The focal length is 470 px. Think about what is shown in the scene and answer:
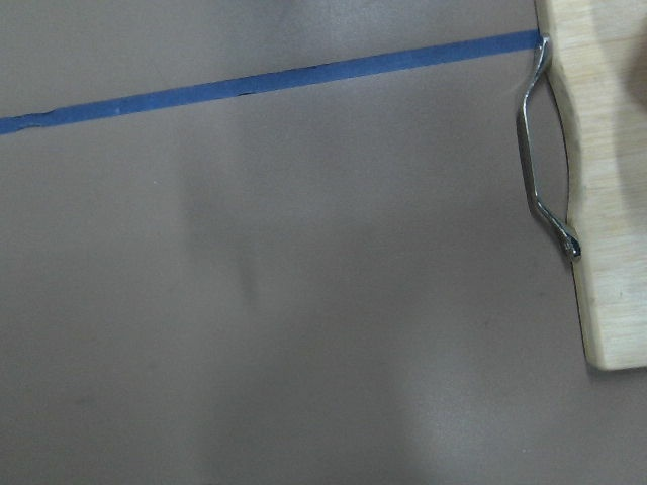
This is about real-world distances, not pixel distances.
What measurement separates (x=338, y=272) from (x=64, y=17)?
0.22 metres

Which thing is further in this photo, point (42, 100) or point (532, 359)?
point (42, 100)

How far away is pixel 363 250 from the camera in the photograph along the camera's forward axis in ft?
0.87

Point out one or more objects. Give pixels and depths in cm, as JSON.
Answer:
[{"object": "cutting board", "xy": [607, 203], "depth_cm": 23.8}]

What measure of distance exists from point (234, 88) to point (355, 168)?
84 mm

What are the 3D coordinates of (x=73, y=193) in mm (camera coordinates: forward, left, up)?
(281, 151, 29)

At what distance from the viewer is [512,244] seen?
25.8 centimetres

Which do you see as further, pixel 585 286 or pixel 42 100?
pixel 42 100

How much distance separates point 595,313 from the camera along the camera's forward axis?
9.50 inches

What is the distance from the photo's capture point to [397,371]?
26.6cm

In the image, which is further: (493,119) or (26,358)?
(26,358)

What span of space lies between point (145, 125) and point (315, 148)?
0.10 meters

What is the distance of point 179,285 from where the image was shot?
10.90 inches

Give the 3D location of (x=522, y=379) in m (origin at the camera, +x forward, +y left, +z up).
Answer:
(0.260, -0.110, -0.077)

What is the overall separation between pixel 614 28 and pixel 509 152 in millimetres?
77

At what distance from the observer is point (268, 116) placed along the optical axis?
26.9 centimetres

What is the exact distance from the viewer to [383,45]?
0.26 meters

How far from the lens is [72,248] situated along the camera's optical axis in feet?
0.93
